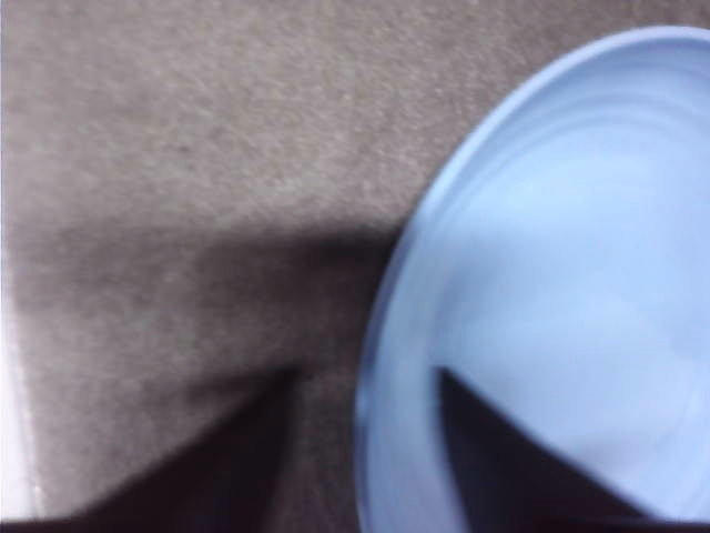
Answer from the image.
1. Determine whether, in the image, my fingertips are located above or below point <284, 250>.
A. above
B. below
B.
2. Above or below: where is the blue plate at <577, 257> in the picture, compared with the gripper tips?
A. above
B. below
A.
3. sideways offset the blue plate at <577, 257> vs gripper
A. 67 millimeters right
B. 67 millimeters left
A.
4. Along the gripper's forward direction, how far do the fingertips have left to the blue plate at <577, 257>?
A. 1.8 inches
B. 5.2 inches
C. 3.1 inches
A.
